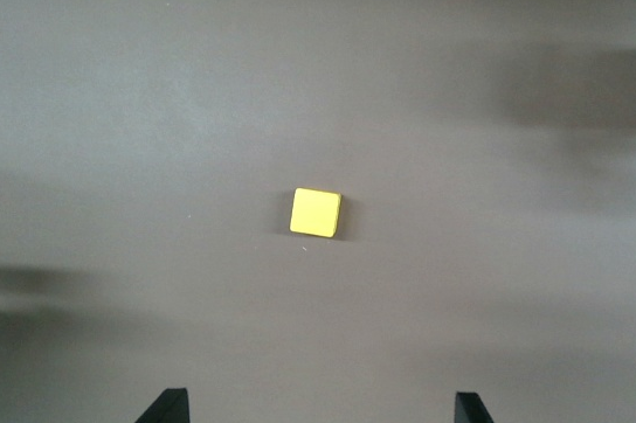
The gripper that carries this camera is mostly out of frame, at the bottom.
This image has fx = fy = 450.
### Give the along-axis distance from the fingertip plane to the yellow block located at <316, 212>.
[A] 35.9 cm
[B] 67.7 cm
A

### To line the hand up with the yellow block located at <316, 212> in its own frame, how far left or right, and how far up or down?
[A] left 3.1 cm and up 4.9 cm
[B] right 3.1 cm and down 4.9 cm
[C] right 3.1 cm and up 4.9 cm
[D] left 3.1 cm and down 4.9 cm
A

